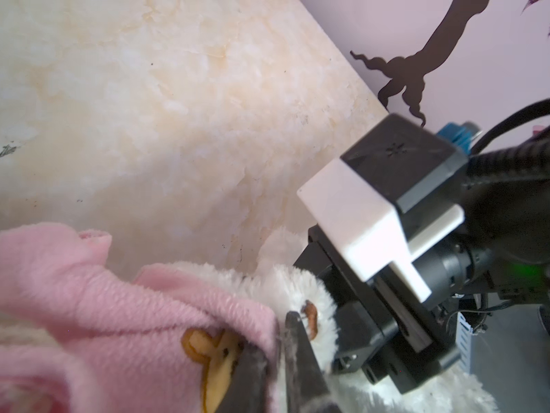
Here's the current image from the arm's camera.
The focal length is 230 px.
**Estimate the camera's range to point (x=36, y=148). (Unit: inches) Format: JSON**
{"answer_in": 7.3}

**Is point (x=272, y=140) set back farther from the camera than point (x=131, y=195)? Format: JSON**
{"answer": true}

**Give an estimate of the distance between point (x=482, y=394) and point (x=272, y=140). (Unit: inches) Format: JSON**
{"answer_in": 11.8}

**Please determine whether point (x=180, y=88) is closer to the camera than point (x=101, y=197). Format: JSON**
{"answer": false}

